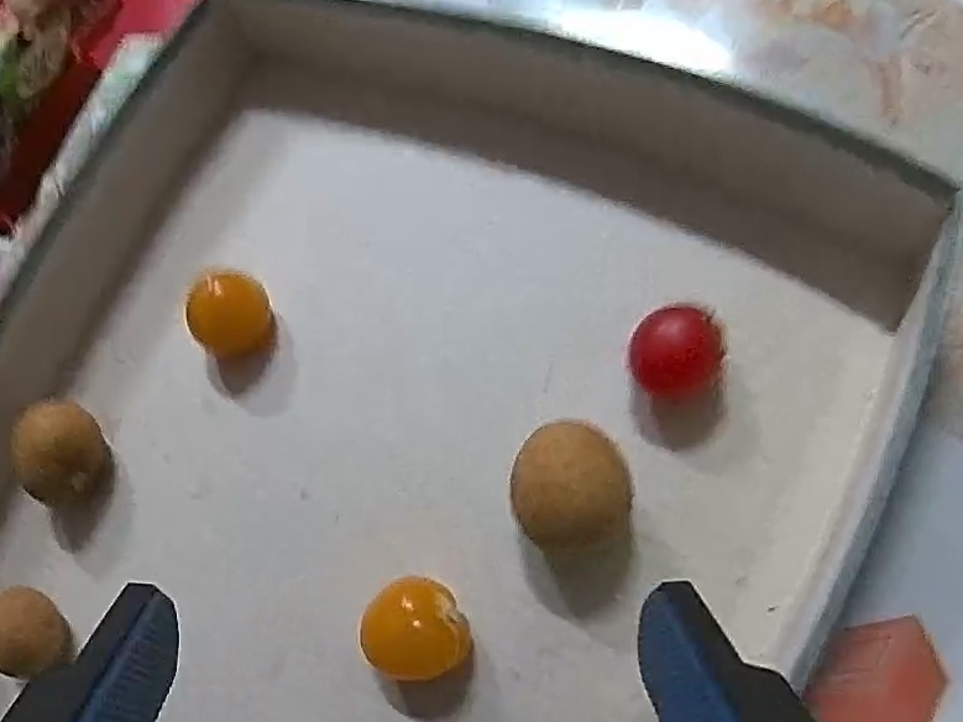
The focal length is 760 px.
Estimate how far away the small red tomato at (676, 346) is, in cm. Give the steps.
Real size ≈ 1.8 cm
Opposite edges: (676, 304), (676, 394)
Apparent size = 394 - 304 = 90 px
Distance = focal length · real size / apparent size = 760 · 1.8 / 90 = 15.2 cm
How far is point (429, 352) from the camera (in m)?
0.178
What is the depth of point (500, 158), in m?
0.187
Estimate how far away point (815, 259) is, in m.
0.155
